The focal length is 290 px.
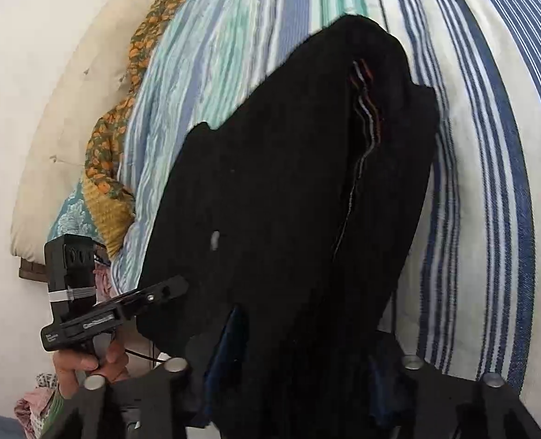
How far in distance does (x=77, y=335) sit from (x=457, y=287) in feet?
0.952

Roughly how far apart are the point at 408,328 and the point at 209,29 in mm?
674

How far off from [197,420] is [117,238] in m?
0.853

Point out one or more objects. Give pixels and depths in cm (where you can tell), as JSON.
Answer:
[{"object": "orange patterned cloth", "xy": [120, 135], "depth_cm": 83.2}, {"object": "pants", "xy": [286, 205]}, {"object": "cream pillow", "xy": [64, 112], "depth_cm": 90.5}]

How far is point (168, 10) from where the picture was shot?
942 millimetres

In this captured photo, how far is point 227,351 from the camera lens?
0.088 metres

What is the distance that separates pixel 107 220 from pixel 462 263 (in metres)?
0.866

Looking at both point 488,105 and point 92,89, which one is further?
point 92,89

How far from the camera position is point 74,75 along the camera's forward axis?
919 mm

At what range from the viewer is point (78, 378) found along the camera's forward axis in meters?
0.200

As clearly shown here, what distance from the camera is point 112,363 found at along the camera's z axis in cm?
21.5

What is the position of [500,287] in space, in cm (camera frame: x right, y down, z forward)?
(7.2, 2.0, 6.7)

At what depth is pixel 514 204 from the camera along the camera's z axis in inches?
2.73

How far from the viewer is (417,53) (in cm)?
11.6

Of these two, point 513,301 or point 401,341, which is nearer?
point 513,301

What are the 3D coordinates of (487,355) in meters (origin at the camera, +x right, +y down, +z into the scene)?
(0.069, 0.043, 0.064)

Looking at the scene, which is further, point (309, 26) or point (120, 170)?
point (120, 170)

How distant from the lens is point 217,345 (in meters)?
0.086
